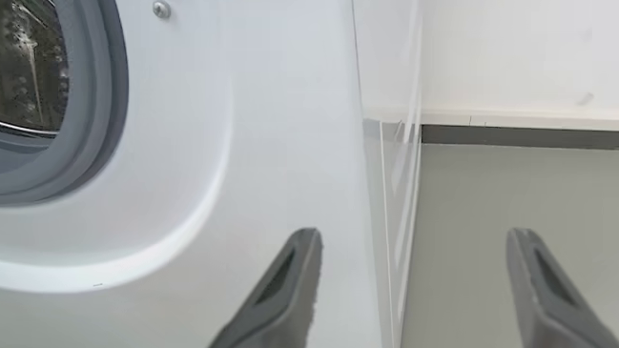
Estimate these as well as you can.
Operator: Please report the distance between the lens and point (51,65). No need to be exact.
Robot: ~71 centimetres
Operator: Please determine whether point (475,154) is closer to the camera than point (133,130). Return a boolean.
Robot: false
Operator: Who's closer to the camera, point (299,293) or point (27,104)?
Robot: point (299,293)
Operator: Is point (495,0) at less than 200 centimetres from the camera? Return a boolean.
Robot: true
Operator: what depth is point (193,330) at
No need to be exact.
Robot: ~44 centimetres
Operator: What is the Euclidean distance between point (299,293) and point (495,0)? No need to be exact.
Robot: ~81 centimetres
